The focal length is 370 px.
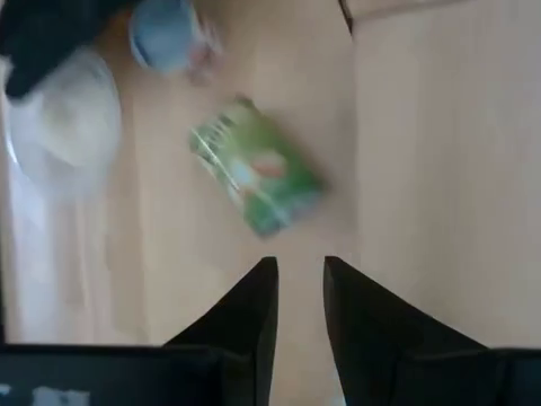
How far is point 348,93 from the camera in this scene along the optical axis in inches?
12.28

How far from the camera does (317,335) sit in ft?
1.08

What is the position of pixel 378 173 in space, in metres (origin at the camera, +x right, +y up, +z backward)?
(0.077, 0.021, -0.263)

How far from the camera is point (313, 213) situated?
0.33 meters

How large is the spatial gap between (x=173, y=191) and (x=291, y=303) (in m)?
0.16

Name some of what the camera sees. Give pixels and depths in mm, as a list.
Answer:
- green can (256, 164): 275 mm

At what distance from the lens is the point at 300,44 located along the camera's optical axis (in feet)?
1.06

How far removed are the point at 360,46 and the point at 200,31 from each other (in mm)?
133

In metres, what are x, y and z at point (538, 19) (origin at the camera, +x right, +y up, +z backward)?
(0.165, 0.113, -0.227)

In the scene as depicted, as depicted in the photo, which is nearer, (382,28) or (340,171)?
(382,28)

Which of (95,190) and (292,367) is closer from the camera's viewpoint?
(292,367)

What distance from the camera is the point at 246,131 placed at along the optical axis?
28.4 centimetres

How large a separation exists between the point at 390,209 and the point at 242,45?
0.674 feet

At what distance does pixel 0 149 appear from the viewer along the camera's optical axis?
46.3 cm

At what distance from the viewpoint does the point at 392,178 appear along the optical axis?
10.21 inches

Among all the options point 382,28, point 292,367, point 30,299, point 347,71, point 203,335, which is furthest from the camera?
point 30,299

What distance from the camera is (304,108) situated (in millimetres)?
326

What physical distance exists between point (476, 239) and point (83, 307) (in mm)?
414
